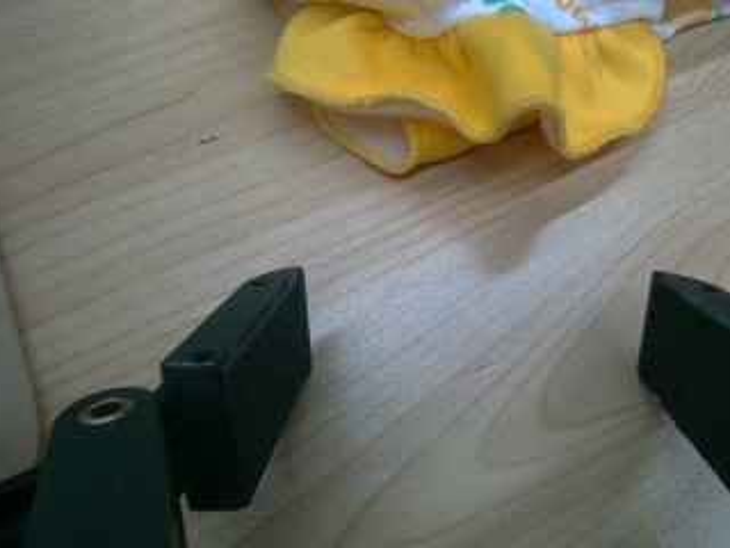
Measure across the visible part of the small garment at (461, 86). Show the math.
Physical size ≈ 10.1 cm
Edge pixels: (281, 86), (662, 86)
Size in the image = 662 - 281 = 381 px
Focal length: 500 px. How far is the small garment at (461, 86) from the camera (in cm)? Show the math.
Distance = focal length * physical size / size in the image = 500 * 10.1 / 381 = 13.3 cm
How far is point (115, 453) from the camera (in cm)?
5.3
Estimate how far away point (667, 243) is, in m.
0.12
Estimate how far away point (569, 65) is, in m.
0.13
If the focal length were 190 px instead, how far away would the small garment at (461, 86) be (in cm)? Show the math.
Distance = focal length * physical size / size in the image = 190 * 10.1 / 381 = 5.0 cm
